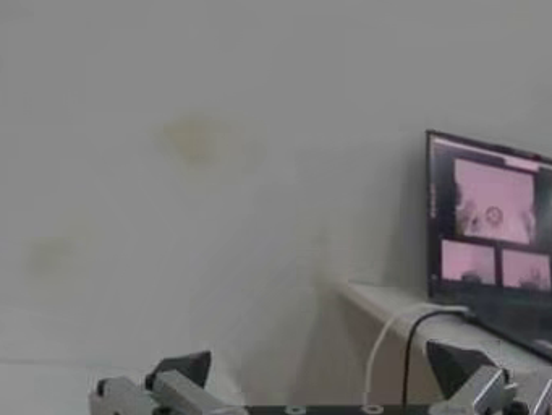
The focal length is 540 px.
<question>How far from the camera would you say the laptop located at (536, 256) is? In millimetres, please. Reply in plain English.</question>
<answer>The distance between the lens and the laptop located at (536, 256) is 837 millimetres.</answer>
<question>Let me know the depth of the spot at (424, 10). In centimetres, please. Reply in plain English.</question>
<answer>From the lens, the spot at (424, 10) is about 83.8 centimetres away.</answer>
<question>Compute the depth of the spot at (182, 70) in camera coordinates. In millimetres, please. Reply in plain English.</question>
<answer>In this image, the depth of the spot at (182, 70) is roughly 730 millimetres.</answer>
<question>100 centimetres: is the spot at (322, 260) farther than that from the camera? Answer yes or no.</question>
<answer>No.</answer>
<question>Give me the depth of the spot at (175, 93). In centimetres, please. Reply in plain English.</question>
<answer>From the viewpoint of this photo, the spot at (175, 93) is 73.0 centimetres away.</answer>
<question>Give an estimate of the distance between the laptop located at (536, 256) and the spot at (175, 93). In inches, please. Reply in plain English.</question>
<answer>In the real scene, the laptop located at (536, 256) and the spot at (175, 93) are separated by 23.9 inches, point to point.</answer>
